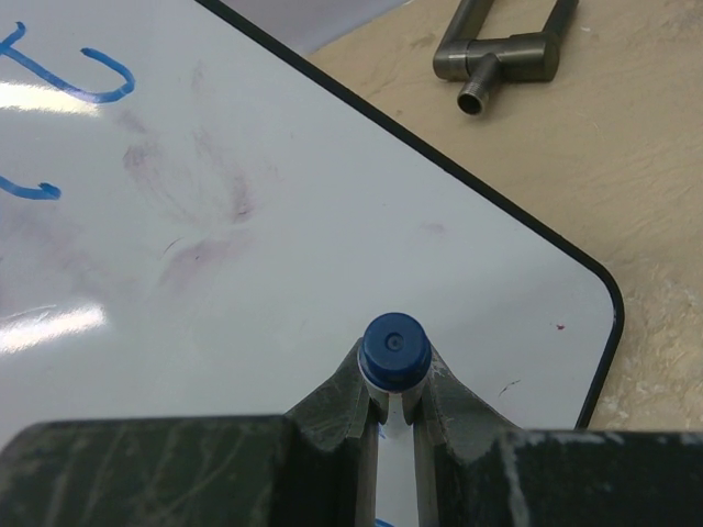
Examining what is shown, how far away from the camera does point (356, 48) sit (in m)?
0.46

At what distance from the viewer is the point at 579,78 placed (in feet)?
0.99

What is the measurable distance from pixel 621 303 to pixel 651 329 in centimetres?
2.3

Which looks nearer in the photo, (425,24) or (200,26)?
(200,26)

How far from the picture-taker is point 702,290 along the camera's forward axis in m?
0.21

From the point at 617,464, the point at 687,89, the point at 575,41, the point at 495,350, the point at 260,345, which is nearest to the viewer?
the point at 617,464

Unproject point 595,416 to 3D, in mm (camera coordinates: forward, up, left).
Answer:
(210, -72, -114)

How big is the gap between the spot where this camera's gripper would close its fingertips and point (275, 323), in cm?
4.9

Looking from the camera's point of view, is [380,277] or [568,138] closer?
[380,277]

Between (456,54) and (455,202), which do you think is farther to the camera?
(456,54)

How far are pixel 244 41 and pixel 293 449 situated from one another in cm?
18.4

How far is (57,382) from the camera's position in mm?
157

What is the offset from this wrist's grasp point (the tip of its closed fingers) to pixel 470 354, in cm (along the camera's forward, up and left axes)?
(4.1, -0.8, -3.4)

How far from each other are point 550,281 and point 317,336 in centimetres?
10.3

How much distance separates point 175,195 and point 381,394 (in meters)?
0.11

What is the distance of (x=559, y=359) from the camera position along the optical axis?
19.6 centimetres

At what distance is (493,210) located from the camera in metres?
0.20

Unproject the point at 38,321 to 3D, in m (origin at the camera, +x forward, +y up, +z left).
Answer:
(0.158, -0.018, 0.096)

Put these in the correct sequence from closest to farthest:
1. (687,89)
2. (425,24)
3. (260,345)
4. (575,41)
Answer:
(260,345) → (687,89) → (575,41) → (425,24)

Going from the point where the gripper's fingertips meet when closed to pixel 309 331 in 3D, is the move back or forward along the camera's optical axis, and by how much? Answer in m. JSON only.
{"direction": "forward", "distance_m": 0.027}

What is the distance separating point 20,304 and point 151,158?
6.1 centimetres

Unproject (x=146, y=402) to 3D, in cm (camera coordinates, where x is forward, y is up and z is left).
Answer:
(16.0, -4.5, 6.5)

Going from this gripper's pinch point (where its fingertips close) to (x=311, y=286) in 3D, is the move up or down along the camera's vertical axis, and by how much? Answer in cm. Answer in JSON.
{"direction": "up", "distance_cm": 2.0}

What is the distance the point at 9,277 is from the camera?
0.16 m

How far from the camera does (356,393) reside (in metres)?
0.10

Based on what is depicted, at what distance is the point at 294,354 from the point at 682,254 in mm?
195

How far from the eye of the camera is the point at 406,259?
0.19 m
